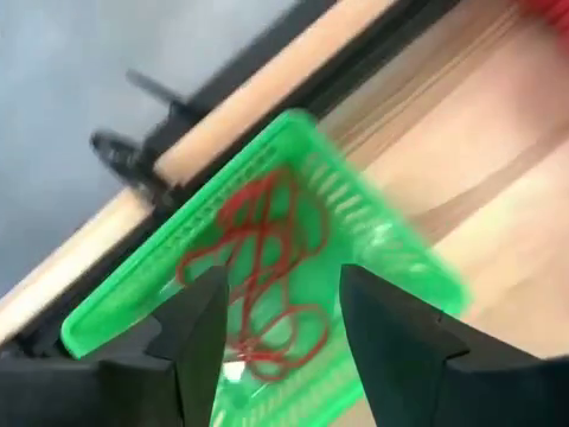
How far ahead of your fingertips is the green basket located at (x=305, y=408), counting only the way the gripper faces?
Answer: 4.5 centimeters.
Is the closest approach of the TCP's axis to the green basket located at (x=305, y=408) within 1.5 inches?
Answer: Nope.
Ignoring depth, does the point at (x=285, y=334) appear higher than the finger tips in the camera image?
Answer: Nope.
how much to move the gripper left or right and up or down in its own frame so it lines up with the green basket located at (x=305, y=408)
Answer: Right: 1.5 centimeters / down: 9.5 centimeters.
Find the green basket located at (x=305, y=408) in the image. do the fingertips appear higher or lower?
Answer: Higher.
